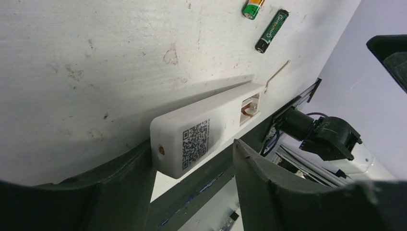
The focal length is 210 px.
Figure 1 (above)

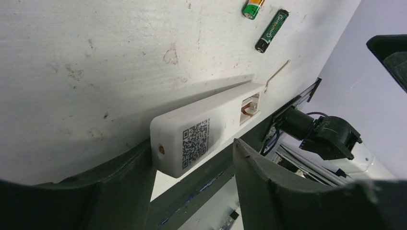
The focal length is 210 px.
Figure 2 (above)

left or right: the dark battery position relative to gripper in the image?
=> right
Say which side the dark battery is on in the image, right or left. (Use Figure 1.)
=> right
